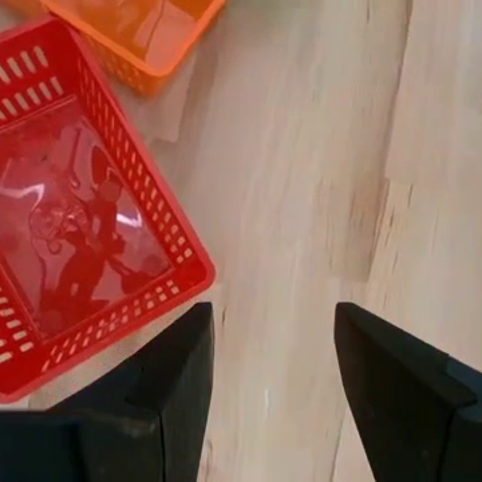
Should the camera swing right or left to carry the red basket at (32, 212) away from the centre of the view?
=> right
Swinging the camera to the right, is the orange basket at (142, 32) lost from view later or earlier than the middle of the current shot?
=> earlier
